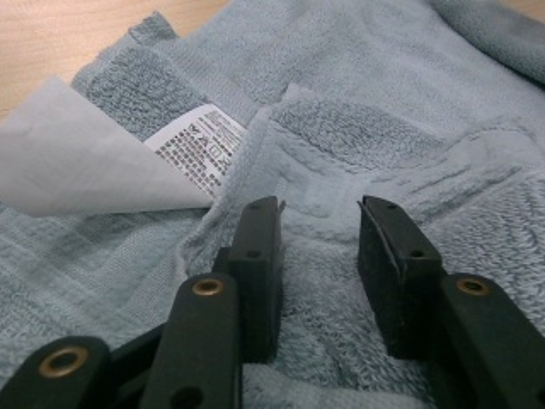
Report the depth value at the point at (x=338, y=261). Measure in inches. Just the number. 5.4
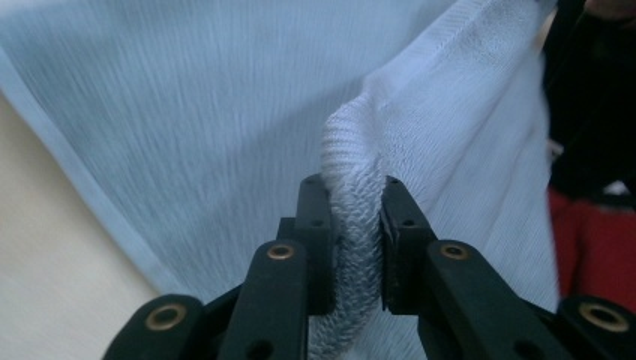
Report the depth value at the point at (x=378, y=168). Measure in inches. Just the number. 3.9
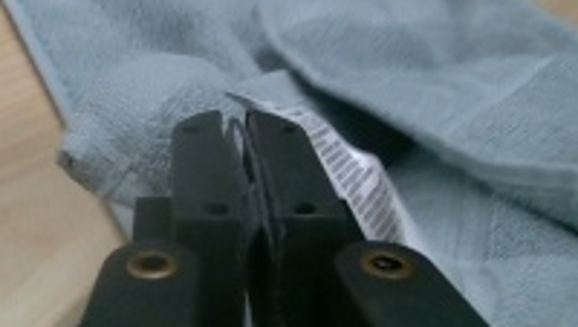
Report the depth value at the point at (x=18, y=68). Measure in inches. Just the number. 8.6
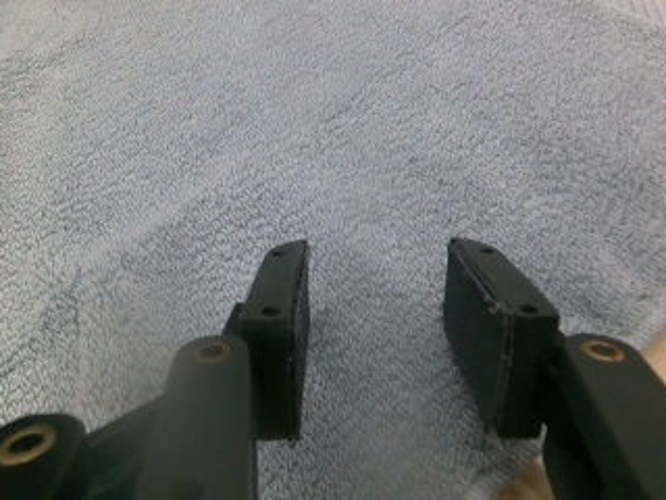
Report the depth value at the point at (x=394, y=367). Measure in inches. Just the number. 4.4
